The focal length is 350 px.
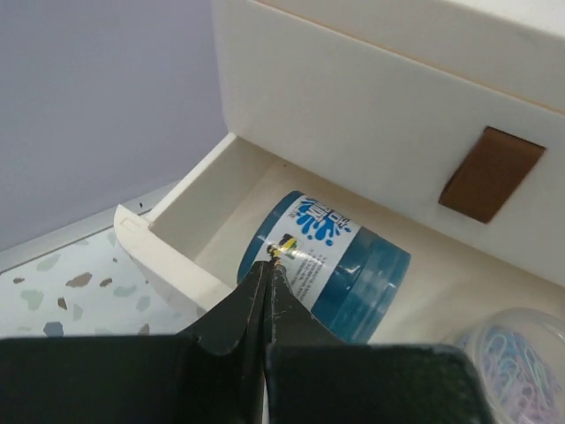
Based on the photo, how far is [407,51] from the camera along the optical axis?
0.366ft

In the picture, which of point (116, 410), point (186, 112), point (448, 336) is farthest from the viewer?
point (186, 112)

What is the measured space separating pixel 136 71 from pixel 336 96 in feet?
0.667

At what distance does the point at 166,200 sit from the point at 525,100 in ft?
0.511

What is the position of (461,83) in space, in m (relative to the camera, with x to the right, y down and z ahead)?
(0.056, -0.043, 0.110)

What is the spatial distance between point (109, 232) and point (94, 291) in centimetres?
5.7

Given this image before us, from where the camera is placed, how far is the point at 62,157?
28.8 cm

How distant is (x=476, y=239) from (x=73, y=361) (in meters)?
0.161

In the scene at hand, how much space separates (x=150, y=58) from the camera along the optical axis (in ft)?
0.886

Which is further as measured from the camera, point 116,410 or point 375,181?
point 375,181

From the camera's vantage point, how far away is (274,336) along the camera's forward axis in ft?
0.245

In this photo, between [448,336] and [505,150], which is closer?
[505,150]

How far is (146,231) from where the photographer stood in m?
0.165

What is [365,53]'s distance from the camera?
0.120 meters

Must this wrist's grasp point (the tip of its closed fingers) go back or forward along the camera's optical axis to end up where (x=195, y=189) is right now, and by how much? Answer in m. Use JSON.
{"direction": "forward", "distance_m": 0.038}

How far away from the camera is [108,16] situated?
231 mm

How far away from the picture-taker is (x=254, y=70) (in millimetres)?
151

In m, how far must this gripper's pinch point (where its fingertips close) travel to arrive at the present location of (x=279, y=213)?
0.033

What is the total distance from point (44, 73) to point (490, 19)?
0.268 metres

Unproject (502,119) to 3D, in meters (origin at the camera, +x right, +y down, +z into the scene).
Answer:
(0.071, -0.032, 0.113)

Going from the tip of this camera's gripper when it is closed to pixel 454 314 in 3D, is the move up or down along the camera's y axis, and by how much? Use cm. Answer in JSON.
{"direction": "down", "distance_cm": 3.8}

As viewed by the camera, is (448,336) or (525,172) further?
(448,336)

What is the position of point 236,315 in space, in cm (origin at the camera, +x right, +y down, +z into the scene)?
(-1.3, 2.6, 8.9)

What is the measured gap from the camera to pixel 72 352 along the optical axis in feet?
0.107

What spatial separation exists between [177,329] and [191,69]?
0.221 metres

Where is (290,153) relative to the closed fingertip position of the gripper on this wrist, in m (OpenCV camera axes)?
(0.010, -0.056, 0.029)

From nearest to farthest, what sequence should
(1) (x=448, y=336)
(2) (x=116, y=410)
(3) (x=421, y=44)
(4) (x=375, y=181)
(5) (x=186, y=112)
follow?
(2) (x=116, y=410), (3) (x=421, y=44), (4) (x=375, y=181), (1) (x=448, y=336), (5) (x=186, y=112)
